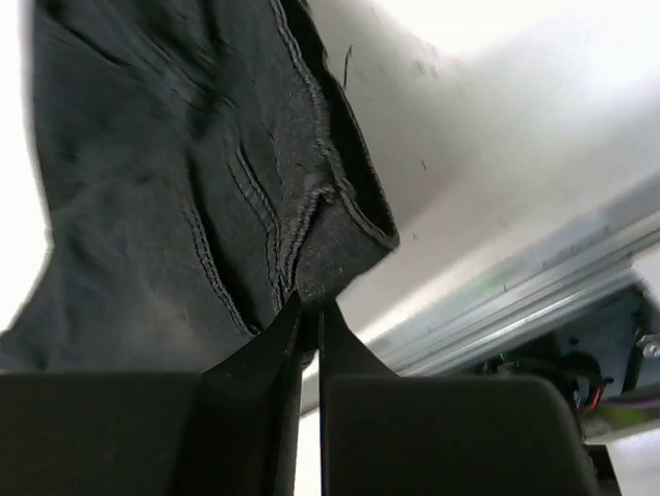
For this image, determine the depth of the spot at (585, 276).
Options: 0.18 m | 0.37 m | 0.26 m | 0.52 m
0.26 m
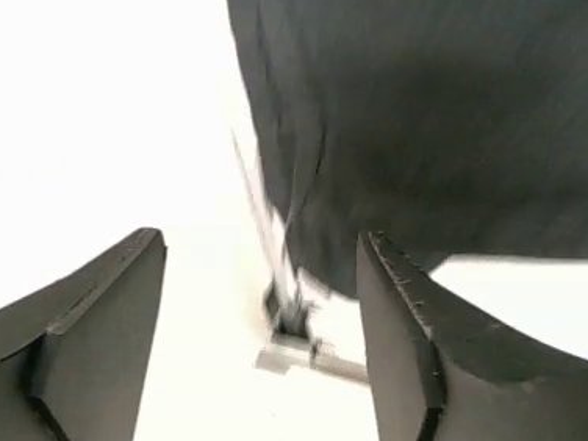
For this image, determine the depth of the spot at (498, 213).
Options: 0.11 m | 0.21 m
0.21 m
